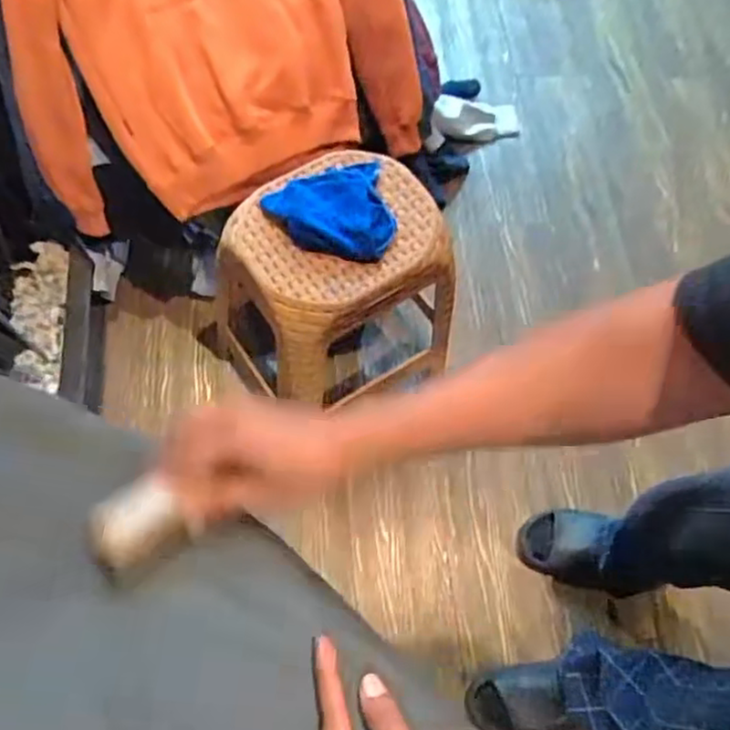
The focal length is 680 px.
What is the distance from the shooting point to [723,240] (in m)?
1.701

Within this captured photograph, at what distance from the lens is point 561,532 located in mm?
1284

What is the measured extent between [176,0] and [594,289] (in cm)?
105.1

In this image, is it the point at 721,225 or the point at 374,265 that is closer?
the point at 374,265

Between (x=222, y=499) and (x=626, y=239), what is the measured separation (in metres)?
1.429

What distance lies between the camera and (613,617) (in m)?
1.256

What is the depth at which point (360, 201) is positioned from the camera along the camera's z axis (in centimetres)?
101.9

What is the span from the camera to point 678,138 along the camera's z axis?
1.798m

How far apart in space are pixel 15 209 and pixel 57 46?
1.246 feet

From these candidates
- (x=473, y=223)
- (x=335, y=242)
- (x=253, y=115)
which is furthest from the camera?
(x=473, y=223)

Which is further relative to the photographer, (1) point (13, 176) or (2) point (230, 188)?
(1) point (13, 176)

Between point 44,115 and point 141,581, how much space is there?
99.6 cm

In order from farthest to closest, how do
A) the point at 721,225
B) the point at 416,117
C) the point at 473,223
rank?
the point at 721,225
the point at 473,223
the point at 416,117

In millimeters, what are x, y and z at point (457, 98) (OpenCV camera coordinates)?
(223, -645, 1664)

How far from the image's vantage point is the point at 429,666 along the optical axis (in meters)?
1.184

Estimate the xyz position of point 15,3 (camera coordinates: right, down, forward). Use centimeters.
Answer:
(-55.3, -57.2, 107.4)

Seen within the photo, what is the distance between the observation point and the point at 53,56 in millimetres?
1122

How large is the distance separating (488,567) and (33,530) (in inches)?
39.82

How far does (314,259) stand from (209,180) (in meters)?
0.287

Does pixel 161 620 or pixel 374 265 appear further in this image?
pixel 374 265

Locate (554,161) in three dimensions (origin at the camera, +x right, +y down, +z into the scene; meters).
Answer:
(0.472, -0.506, 1.719)

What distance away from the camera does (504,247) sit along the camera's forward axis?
1558 millimetres

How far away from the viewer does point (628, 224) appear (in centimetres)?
166.3
